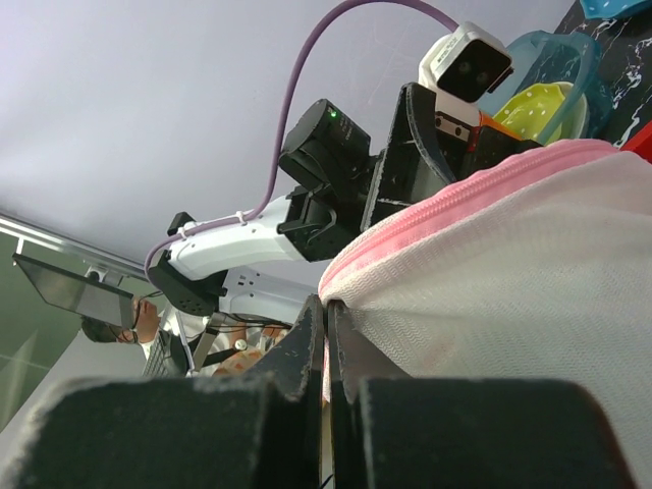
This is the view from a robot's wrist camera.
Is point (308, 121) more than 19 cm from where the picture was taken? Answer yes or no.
yes
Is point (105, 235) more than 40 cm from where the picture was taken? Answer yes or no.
yes
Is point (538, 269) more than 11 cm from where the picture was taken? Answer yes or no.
yes
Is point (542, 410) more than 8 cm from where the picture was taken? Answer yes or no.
no
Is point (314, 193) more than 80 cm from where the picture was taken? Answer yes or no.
no
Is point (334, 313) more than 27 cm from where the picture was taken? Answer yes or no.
no
